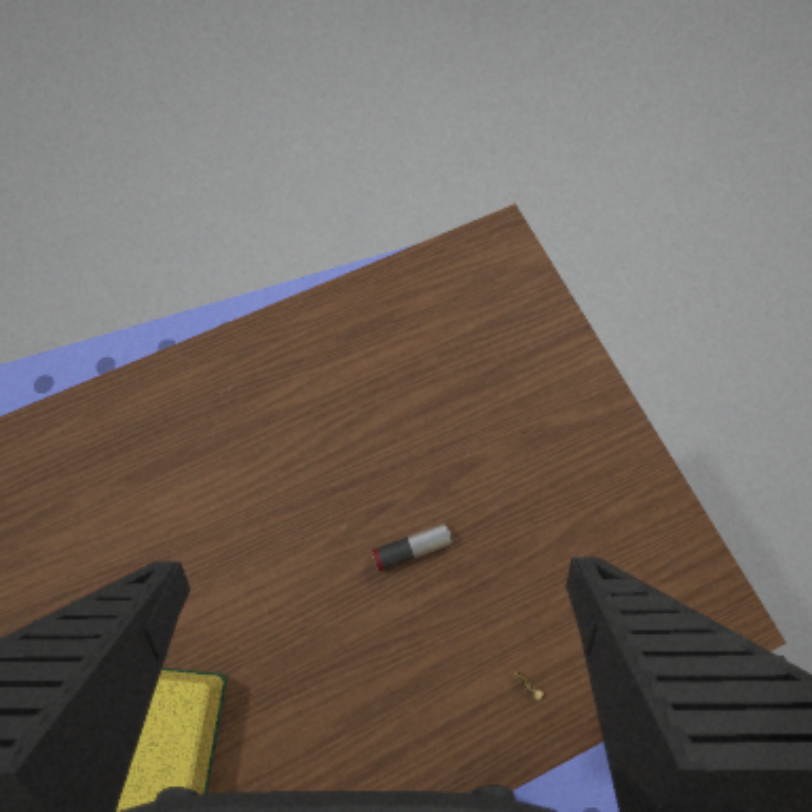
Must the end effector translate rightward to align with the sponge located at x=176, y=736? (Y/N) N
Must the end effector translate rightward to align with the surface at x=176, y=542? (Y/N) N
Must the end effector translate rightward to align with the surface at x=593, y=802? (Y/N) Y
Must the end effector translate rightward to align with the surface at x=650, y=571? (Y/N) Y
